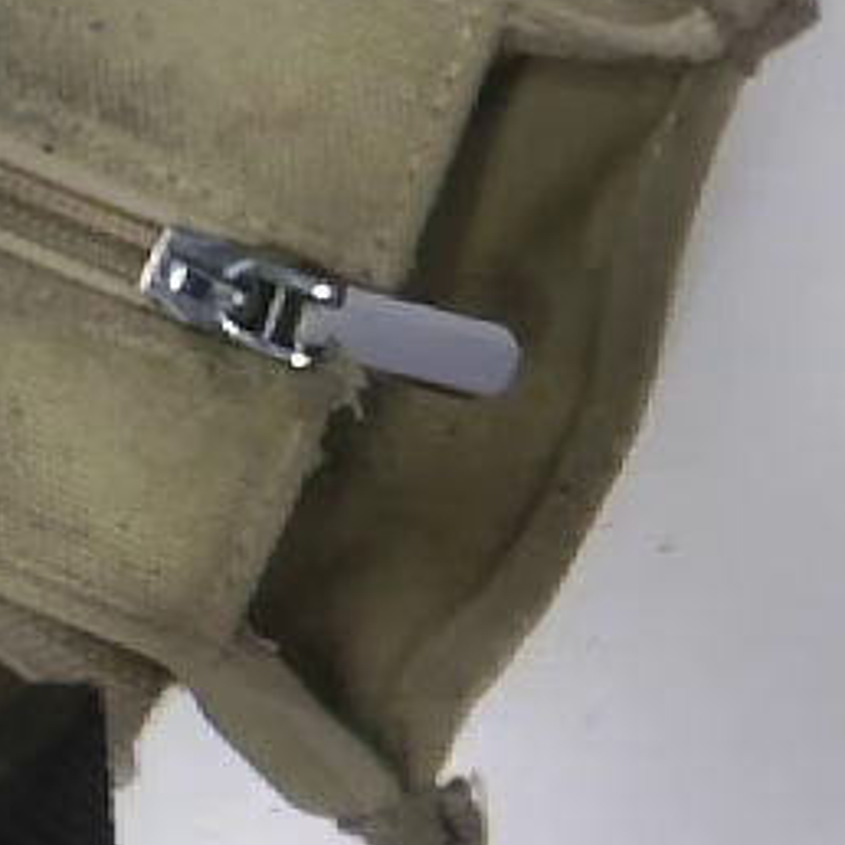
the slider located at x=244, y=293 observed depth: 18 cm
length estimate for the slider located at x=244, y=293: 4 cm
